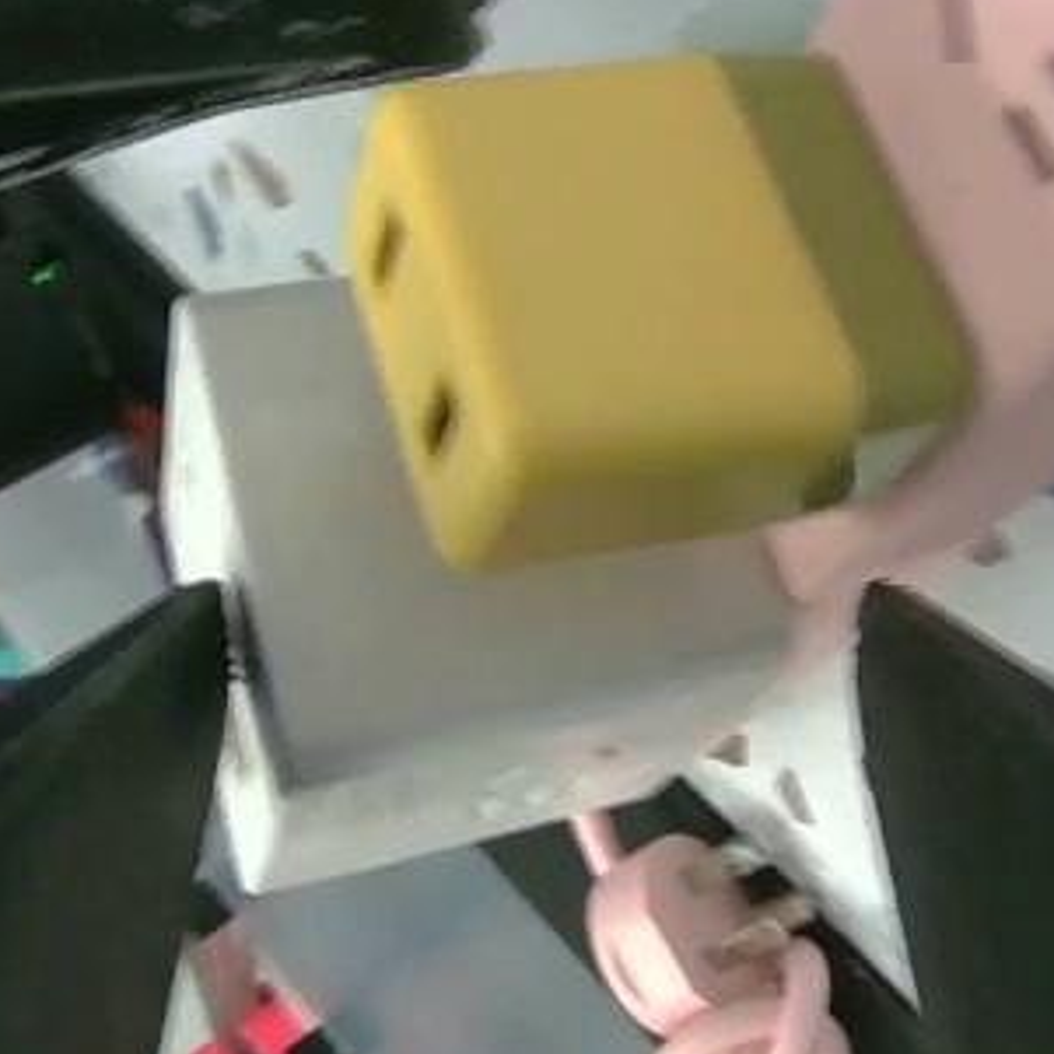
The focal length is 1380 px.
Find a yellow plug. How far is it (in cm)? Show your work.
Pixel: (639, 271)
Endpoints: (373, 340), (919, 251)
Size in pixels = sqrt((919 - 373)^2 + (340 - 251)^2) = 553 px
Physical size: about 4.9 cm
Distance = focal length * physical size / size in pixels = 1380 * 4.9 / 553 = 12.2 cm
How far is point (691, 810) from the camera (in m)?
0.290
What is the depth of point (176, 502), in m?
0.167
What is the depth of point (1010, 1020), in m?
0.099
